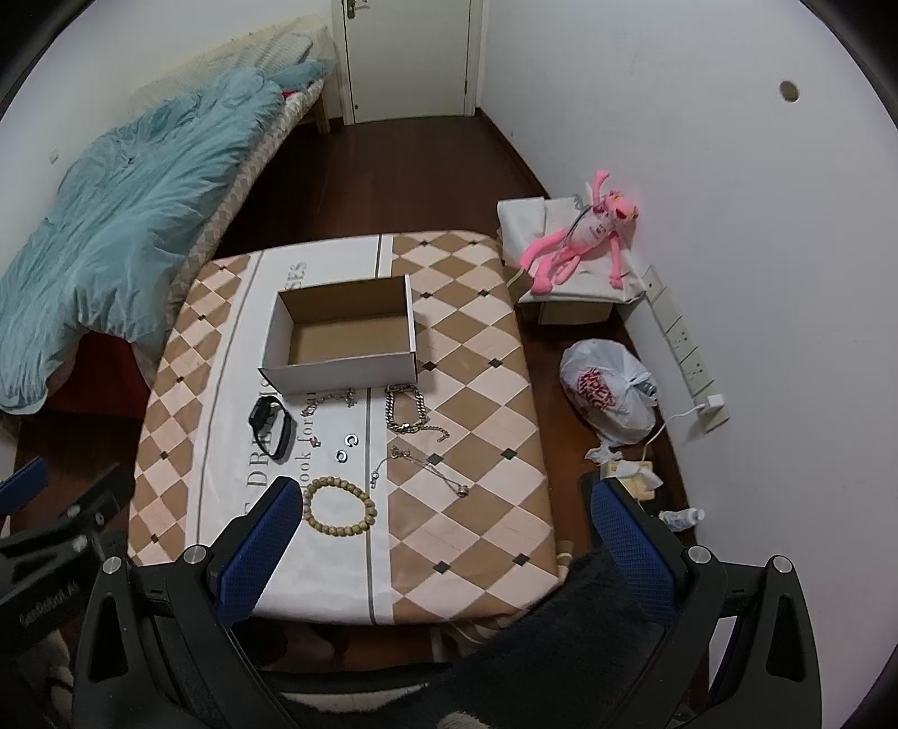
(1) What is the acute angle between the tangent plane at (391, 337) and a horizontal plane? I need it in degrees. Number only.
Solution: 2
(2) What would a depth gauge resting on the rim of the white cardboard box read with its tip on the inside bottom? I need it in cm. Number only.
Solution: 7
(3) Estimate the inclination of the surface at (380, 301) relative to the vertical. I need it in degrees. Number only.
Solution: 2
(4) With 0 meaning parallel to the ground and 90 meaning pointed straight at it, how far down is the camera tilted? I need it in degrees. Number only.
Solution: 59
